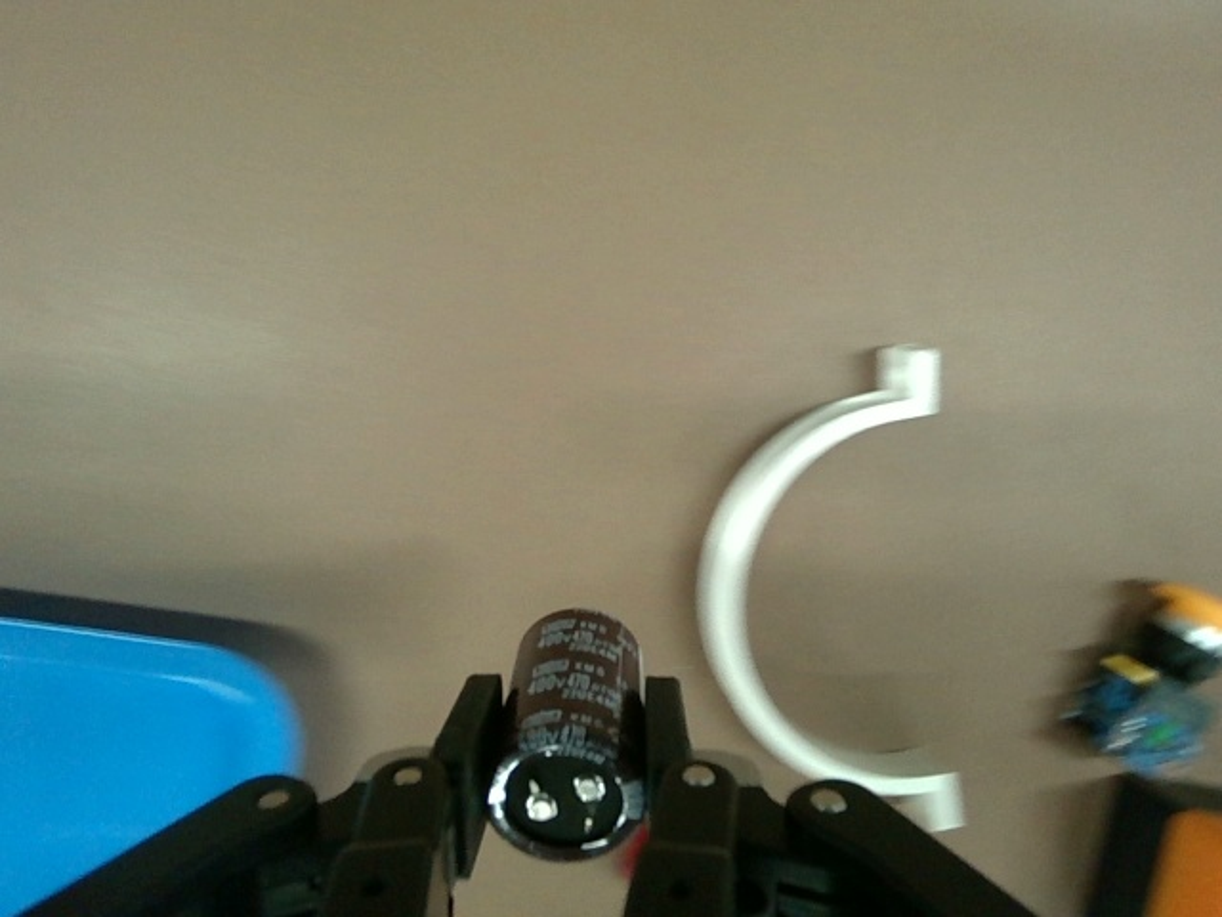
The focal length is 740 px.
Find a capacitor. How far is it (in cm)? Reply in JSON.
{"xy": [566, 793], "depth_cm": 13.2}
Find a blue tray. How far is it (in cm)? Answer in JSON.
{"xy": [125, 730], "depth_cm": 28.1}
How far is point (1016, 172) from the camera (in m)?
0.299
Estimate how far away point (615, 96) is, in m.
0.280
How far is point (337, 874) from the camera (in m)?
0.088
